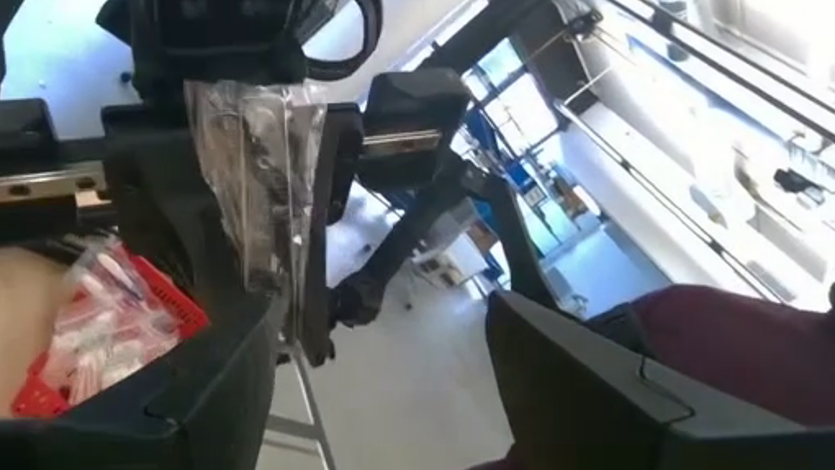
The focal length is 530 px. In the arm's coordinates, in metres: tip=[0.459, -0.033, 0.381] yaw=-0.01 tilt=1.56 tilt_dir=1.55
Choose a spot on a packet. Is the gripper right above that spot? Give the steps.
Packet: pixel (252, 166)
Going straight down, the gripper lands: below the picture
Offset right in the picture ≈ -0.038 m
Offset up in the picture ≈ 0.041 m
Picture right, in the arm's axes = (cos(yaw), sin(yaw)) = (cos(-0.01), sin(-0.01)) = (1.000, -0.010)
Picture up, in the arm's axes = (-sin(yaw), cos(yaw)) = (0.010, 1.000)
Move = offset right × picture right + offset up × picture up = -0.038 × (1.000, -0.010) + 0.041 × (0.010, 1.000) = (-0.038, 0.041) m
New position = tip + move = (0.459, -0.033) + (-0.038, 0.041) = (0.421, 0.008) m
Length of the move = √((-0.038)² + 0.041²) = 0.056 m
Lined up (within 0.02 m)? 0.056 ≥ 0.02, so no
